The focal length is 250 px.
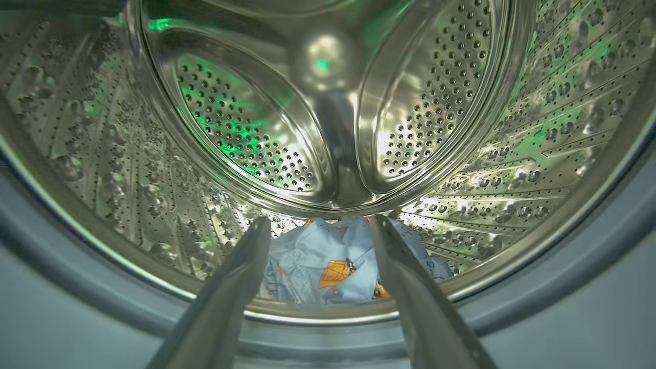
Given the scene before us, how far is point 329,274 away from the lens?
260 mm

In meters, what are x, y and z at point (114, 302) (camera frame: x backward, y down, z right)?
(-0.137, 0.068, -0.119)

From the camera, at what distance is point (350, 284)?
0.826 feet

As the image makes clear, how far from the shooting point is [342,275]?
261mm

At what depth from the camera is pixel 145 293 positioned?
150mm

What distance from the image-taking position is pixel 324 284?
0.834 ft

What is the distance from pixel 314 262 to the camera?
0.260 meters

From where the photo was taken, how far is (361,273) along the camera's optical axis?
256 millimetres

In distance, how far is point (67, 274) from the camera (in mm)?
126

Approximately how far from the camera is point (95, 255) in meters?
0.142
